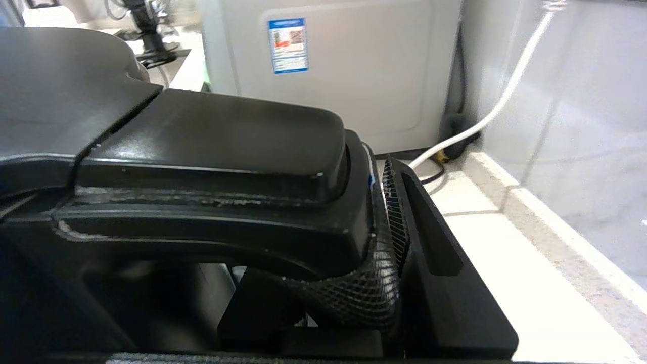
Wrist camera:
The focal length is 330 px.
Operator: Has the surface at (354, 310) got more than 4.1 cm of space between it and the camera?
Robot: yep
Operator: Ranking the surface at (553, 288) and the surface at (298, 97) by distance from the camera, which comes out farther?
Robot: the surface at (298, 97)
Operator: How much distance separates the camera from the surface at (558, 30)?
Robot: 35 cm
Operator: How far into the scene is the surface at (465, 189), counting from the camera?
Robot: 50 cm
